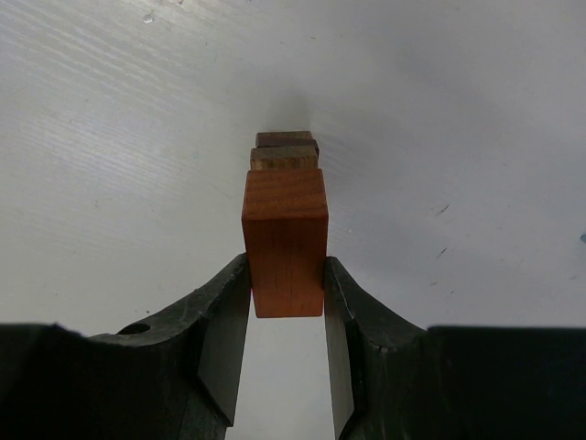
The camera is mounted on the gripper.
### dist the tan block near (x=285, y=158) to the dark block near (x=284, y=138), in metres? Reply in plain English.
The segment joining the tan block near (x=285, y=158) and the dark block near (x=284, y=138) has a length of 0.03 metres.

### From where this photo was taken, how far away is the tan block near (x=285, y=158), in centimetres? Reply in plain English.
The tan block near (x=285, y=158) sits 16 centimetres from the camera.

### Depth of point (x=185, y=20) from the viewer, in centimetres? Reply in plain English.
Point (x=185, y=20) has a depth from the camera of 16 centimetres.

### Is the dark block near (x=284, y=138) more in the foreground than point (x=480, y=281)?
Yes.

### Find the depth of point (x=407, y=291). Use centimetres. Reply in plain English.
Relative to the camera, point (x=407, y=291) sits at a depth of 27 centimetres.

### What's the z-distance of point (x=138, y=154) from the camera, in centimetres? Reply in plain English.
Point (x=138, y=154) has a depth from the camera of 19 centimetres.

